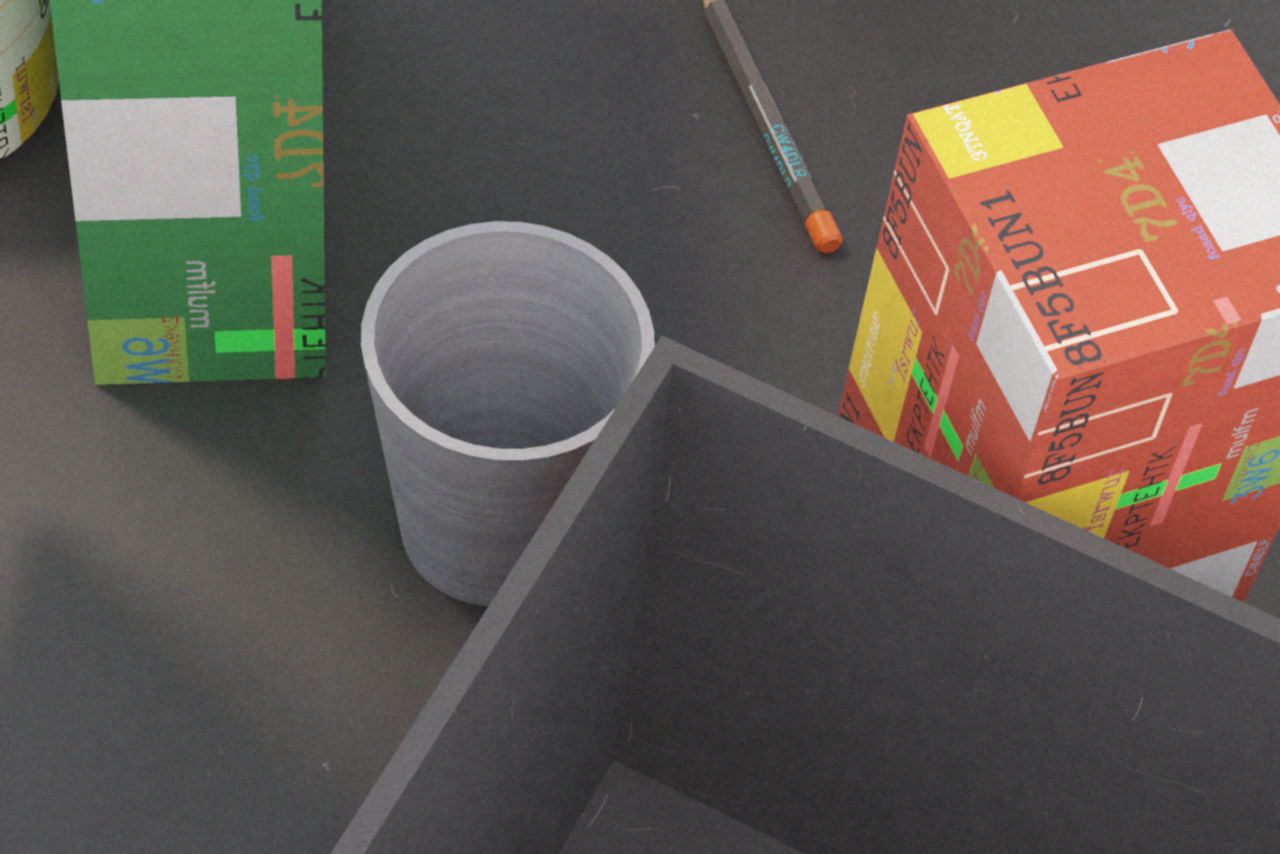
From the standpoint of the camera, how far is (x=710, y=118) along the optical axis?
873 millimetres

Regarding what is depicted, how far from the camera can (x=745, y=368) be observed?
2.709 ft

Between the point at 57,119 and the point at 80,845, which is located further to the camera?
the point at 57,119

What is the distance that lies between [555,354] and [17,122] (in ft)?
0.564

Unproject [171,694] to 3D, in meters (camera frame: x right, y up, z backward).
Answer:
(-0.114, -0.065, -0.758)

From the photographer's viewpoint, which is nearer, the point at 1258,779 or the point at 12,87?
the point at 1258,779

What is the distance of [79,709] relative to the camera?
75.3 centimetres

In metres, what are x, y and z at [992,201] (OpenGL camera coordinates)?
(0.069, 0.044, -0.604)

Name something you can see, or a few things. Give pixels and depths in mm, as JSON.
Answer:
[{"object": "cup", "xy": [494, 379], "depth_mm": 781}]

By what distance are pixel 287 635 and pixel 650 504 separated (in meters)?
0.148

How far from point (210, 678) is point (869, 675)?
0.592ft

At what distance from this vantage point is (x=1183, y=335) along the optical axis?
0.589 m

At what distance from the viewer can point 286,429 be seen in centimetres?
80.4

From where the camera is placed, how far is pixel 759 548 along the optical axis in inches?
25.65

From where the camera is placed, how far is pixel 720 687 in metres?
0.703

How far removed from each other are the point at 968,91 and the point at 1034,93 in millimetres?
268

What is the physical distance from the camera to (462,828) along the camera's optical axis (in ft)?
2.039

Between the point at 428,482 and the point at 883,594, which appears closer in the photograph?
the point at 883,594
